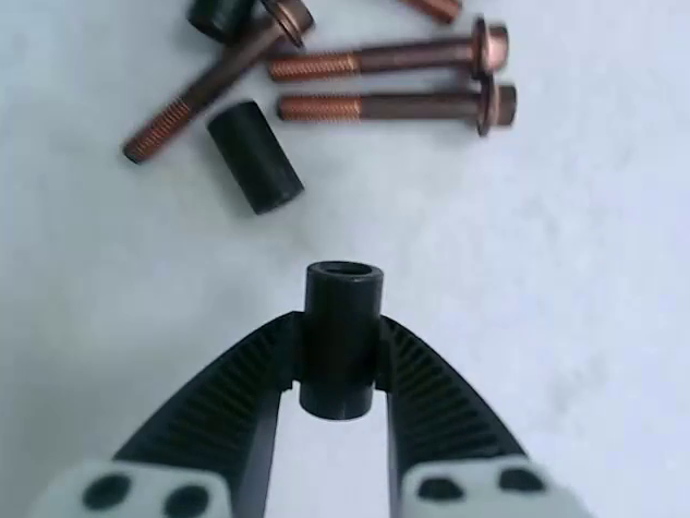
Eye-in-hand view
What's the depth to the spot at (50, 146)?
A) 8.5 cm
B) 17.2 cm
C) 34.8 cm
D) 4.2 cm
B
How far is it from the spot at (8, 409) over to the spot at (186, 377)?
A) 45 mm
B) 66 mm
B
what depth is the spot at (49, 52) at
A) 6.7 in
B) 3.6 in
A
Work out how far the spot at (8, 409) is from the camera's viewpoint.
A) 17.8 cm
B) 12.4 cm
A
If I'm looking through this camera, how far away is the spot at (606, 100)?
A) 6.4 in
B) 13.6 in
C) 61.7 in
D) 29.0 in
A
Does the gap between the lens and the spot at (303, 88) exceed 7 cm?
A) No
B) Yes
B
